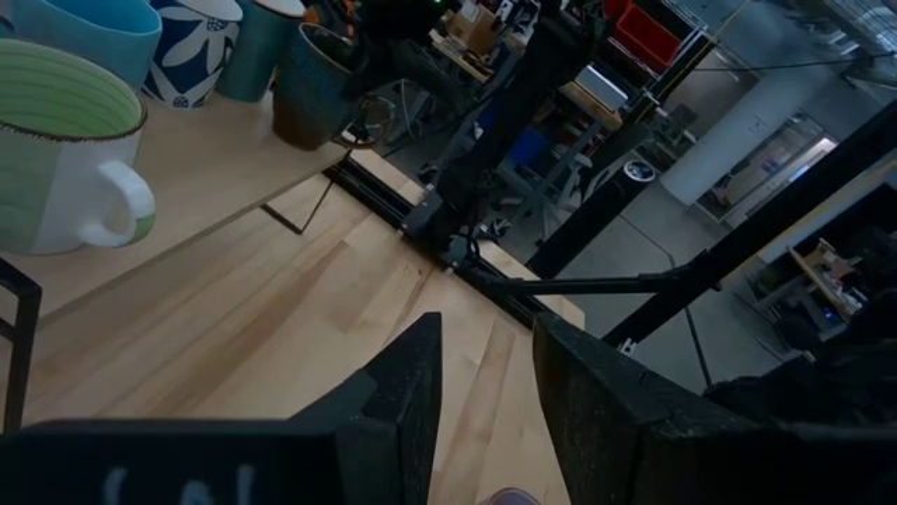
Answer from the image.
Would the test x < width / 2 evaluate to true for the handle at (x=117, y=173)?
Yes.
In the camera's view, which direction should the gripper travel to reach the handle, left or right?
Left.
